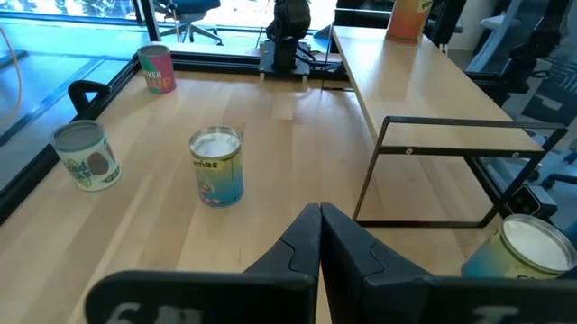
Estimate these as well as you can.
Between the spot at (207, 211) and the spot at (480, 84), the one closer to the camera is the spot at (207, 211).
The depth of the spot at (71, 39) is 304.8 centimeters.
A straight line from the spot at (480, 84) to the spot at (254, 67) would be 59.1 centimeters long.
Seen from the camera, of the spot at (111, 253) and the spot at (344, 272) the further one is the spot at (111, 253).
